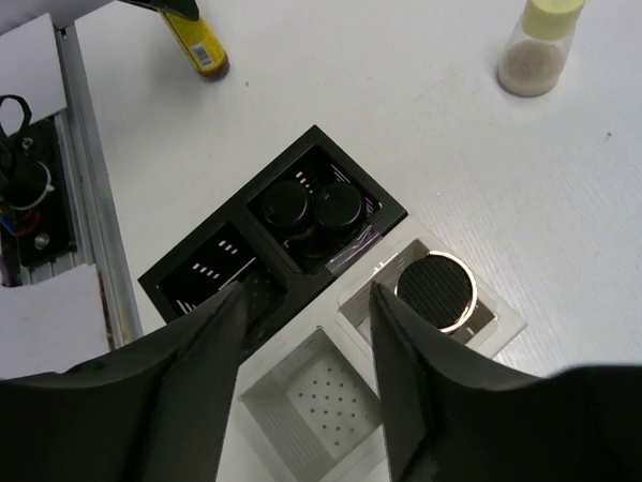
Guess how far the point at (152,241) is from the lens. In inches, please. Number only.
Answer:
19.3
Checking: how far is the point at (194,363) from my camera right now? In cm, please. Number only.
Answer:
9.5
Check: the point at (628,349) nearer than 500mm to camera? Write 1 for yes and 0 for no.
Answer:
1
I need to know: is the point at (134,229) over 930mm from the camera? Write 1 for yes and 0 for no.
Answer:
0
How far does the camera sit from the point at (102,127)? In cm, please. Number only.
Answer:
55.9
